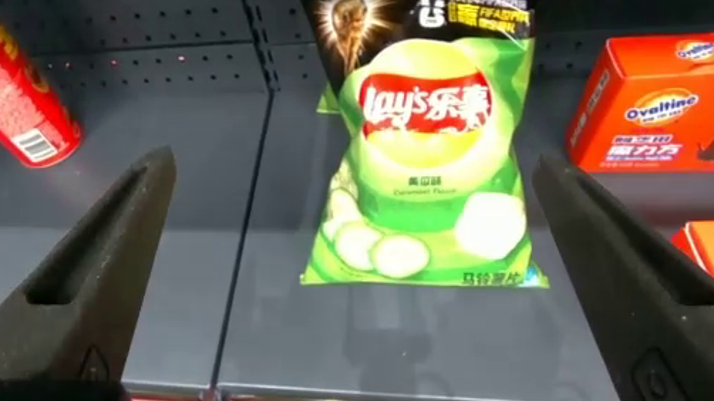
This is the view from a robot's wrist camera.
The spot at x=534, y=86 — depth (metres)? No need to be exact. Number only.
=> 0.45
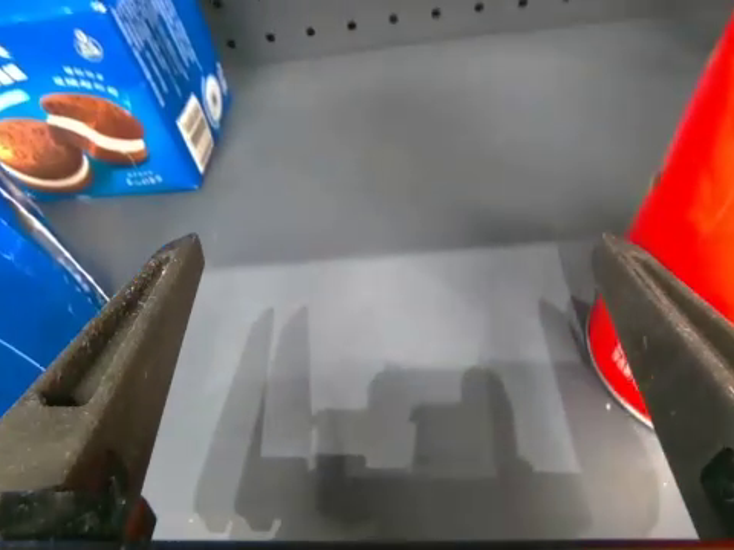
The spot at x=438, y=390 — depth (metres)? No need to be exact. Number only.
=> 0.17
